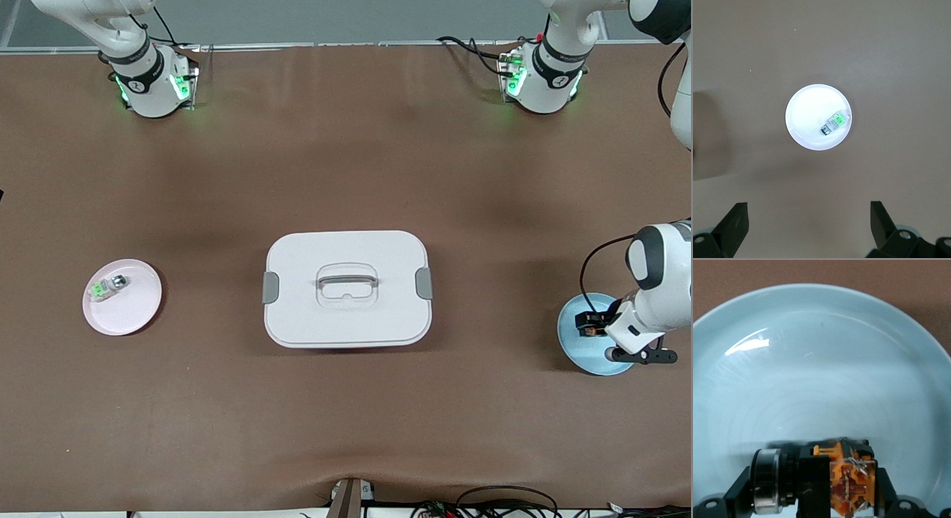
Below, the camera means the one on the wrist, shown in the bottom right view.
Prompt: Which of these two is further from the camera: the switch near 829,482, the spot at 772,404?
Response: My answer is the spot at 772,404.

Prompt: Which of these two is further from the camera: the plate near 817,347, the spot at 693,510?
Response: My answer is the plate near 817,347.

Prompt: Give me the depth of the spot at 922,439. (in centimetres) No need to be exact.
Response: Roughly 15 centimetres.

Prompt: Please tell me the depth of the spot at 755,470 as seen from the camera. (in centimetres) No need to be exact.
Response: Close to 13 centimetres.

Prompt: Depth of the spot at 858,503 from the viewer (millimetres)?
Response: Roughly 133 millimetres.

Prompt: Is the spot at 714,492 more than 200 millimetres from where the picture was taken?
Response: Nope

